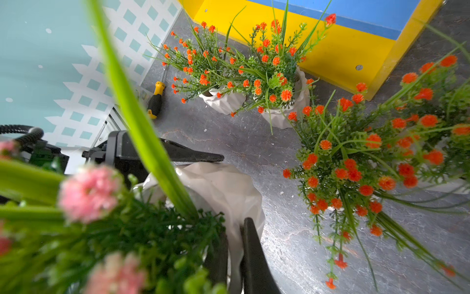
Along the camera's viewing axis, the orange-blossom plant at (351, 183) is 0.137 m out.
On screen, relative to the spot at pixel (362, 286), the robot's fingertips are higher.
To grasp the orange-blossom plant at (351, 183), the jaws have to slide right.
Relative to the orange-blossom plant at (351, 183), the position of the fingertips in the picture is lower.
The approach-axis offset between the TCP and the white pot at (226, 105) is 0.282 m.
